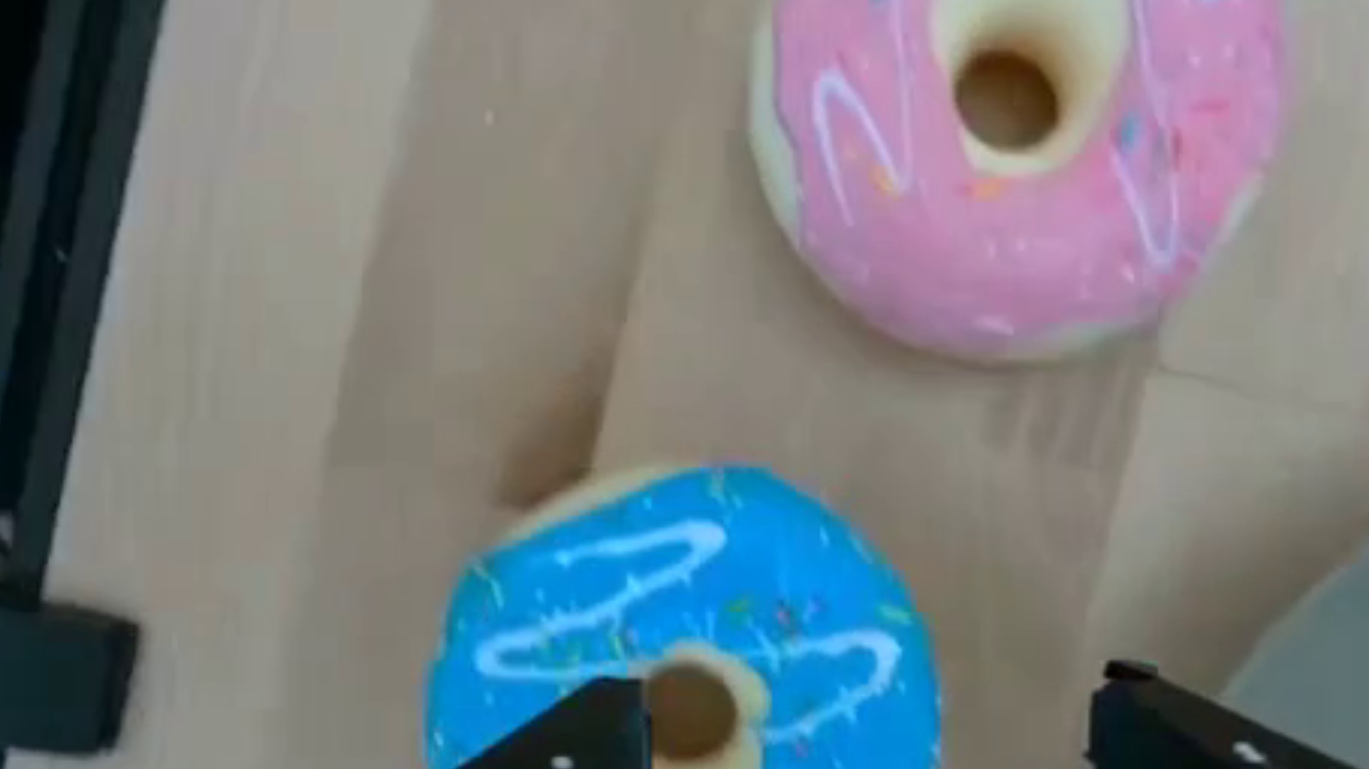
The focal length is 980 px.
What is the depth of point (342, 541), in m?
0.174
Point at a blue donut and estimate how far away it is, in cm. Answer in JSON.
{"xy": [716, 559], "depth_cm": 14.8}
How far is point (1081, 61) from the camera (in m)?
0.151
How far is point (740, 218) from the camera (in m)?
0.171
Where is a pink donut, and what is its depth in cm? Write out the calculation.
Position in the image: (1002, 254)
Edge pixels: (761, 173), (1261, 173)
Apparent size = 1261 − 761 = 500 px
True size ≈ 7.5 cm
Distance from the camera = focal length × true size ÷ apparent size = 980 × 7.5 ÷ 500 = 14.7 cm
